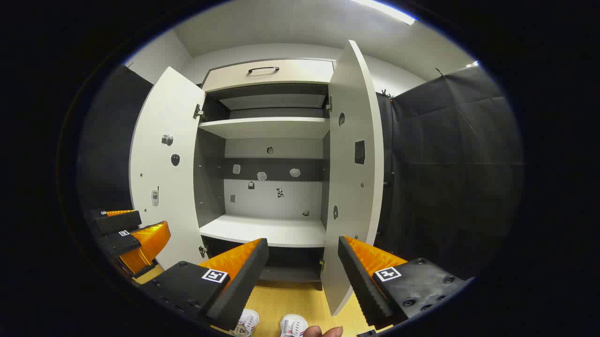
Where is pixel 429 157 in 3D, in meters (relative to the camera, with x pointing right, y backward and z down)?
(0.769, -0.662, -0.103)

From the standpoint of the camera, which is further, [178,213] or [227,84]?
[227,84]

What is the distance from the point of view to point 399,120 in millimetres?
924

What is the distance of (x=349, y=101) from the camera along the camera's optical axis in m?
0.263

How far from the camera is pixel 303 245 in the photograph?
1.433ft

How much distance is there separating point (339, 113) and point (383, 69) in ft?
4.811

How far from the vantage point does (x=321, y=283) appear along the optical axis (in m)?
0.406

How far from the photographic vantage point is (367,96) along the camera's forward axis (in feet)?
0.601

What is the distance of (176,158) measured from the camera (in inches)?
12.72

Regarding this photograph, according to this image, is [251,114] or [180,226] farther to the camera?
[251,114]

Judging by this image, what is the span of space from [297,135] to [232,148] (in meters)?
0.345

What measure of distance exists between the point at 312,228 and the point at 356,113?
52.8 centimetres

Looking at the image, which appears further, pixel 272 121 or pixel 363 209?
pixel 272 121

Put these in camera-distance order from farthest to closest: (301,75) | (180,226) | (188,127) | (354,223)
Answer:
1. (301,75)
2. (188,127)
3. (180,226)
4. (354,223)

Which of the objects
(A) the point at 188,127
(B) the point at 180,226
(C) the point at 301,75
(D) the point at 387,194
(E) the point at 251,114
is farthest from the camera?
(D) the point at 387,194

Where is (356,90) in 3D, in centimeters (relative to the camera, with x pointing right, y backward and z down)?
(9.8, -22.1, -16.7)

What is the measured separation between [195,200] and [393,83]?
179.6 centimetres

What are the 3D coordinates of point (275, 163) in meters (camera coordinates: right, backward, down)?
(-0.127, -0.727, -0.050)

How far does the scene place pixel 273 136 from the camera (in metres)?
0.691

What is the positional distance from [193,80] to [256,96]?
0.997 metres

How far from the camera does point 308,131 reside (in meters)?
0.583

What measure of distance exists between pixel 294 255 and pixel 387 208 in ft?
2.636

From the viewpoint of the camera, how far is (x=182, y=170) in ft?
1.168
